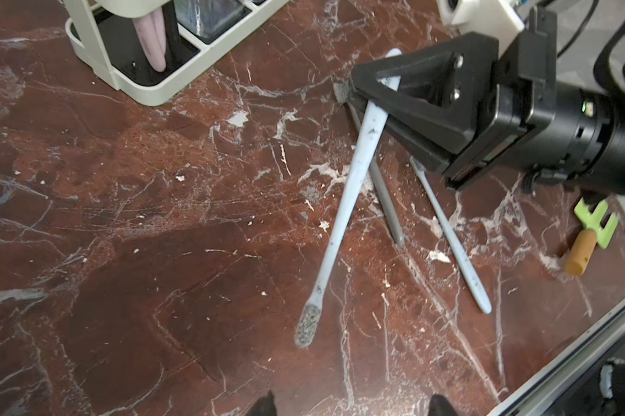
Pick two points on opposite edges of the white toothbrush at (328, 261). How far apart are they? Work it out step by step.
Real span: about 17.9 cm
Edge pixels: (301, 346), (378, 106)
Apparent span = sqrt((378 - 301)^2 + (346 - 106)^2) = 252 px
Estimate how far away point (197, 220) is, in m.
0.254
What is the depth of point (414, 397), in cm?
28.1
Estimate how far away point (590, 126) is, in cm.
18.2
